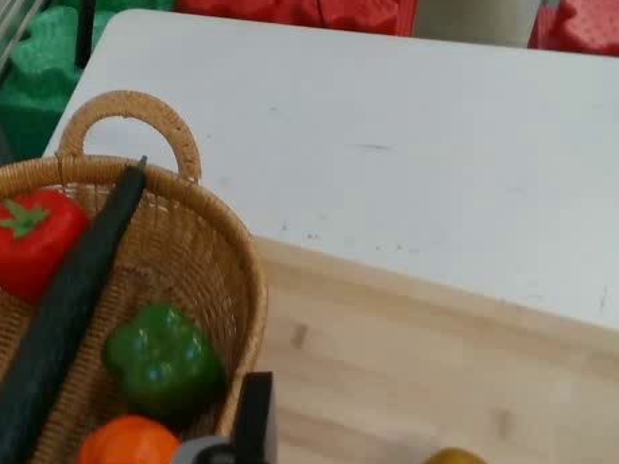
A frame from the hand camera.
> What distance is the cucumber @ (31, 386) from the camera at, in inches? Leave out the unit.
19.6
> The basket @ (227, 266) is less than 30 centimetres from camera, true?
No
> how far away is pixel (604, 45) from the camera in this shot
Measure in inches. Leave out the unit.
41.4
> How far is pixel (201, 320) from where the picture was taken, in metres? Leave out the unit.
0.587
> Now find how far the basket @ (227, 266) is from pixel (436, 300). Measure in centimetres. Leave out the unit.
16.0
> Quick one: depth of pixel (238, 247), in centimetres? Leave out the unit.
55.5
